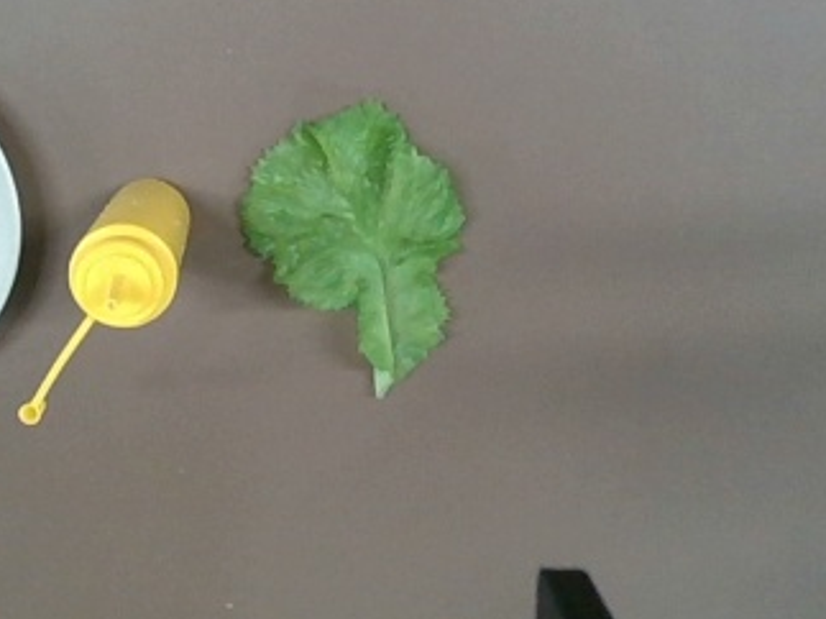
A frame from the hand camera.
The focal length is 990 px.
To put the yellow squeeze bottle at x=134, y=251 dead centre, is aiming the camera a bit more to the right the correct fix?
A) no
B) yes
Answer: A) no
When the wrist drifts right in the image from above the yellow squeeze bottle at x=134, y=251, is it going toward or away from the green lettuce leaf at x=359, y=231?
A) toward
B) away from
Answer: A) toward
